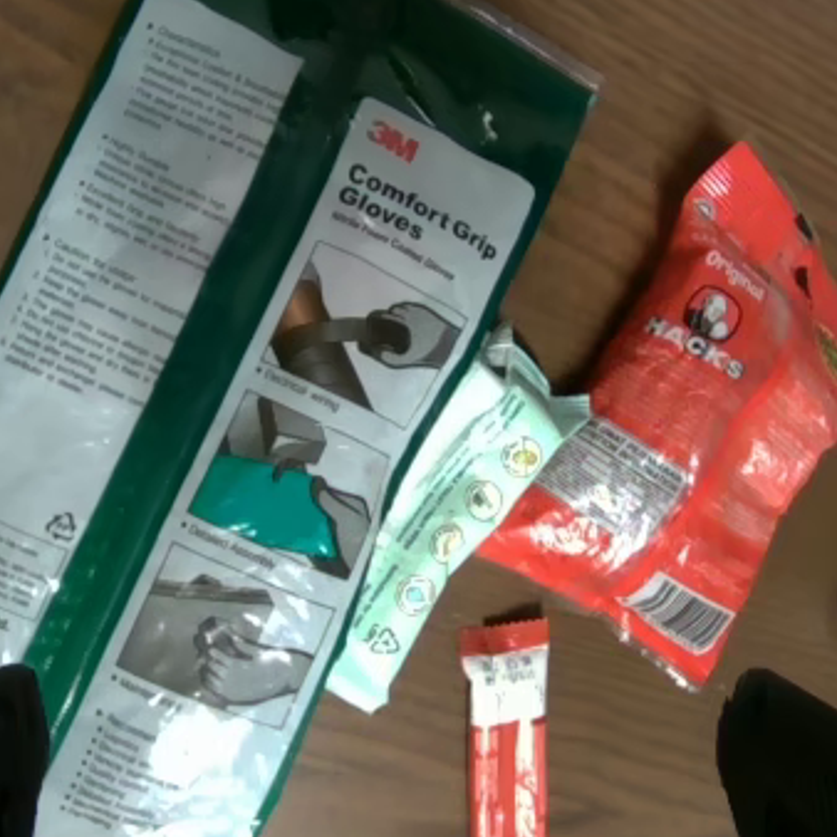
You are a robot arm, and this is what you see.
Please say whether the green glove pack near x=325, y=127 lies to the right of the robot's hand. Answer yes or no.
No.

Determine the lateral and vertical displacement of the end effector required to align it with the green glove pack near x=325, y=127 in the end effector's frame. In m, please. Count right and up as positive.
[-0.014, 0.048]

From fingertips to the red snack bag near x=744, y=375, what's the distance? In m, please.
0.213

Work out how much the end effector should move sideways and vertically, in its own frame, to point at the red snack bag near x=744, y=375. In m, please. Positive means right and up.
[0.121, -0.027]

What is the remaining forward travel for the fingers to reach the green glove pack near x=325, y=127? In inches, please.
7.0

